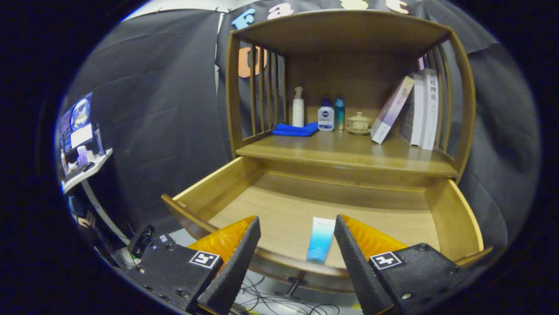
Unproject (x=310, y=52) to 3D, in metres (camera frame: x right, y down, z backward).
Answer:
(0.103, -0.460, -0.490)

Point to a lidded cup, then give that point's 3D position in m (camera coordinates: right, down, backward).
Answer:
(359,122), at (0.264, -0.135, -0.489)

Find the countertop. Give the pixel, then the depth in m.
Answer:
(327,153), 0.364 m

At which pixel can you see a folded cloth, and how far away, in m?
[295,130], 0.534 m

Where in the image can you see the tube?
(321,240)

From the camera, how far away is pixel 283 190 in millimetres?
447

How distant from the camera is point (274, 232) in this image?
0.996 ft

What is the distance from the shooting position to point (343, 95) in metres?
0.544

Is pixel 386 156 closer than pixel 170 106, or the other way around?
pixel 386 156

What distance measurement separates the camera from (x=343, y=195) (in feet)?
1.291

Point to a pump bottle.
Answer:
(298, 106)

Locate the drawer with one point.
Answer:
[297,268]

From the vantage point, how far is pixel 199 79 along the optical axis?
0.966 m

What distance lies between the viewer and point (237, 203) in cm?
40.2

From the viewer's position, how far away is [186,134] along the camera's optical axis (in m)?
1.006

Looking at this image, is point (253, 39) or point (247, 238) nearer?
point (247, 238)

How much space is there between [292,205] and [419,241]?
316 millimetres

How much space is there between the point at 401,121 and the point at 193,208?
68.9cm

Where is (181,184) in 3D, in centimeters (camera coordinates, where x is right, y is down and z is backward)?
(-73.8, 23.4, -104.0)

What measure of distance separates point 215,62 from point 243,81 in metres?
0.376

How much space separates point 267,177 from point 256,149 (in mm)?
138

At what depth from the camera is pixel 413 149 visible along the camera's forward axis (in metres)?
0.329

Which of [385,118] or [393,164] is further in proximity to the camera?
[385,118]
